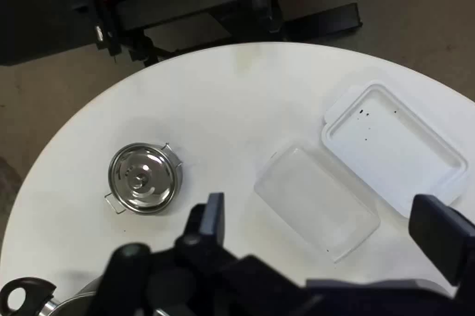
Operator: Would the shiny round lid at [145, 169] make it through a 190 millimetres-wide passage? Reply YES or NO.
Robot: YES
